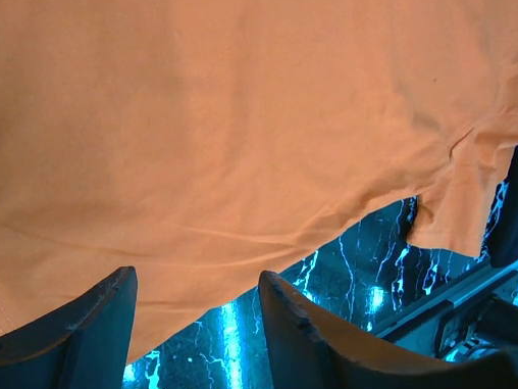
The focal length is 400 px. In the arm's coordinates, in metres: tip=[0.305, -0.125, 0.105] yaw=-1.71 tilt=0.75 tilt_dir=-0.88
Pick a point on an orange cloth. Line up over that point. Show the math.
Orange cloth: at (193, 132)
Spot straight below the gripper: (111, 214)
Error right in the picture ≈ 0.052 m
Error up in the picture ≈ 0.042 m
Picture right, in the arm's axes = (cos(yaw), sin(yaw)) = (cos(-1.71), sin(-1.71)) = (-0.139, -0.990)
Picture up, in the arm's axes = (-sin(yaw), cos(yaw)) = (0.990, -0.139)
Move = error right × picture right + error up × picture up = 0.052 × (-0.139, -0.990) + 0.042 × (0.990, -0.139) = (0.034, -0.057) m
Goal = tip + move = (0.305, -0.125) + (0.034, -0.057) = (0.339, -0.182) m
Length of the move = √(0.034² + (-0.057)²) = 0.066 m
Lined up already (within 0.02 m)? 0.066 ≥ 0.02, so no
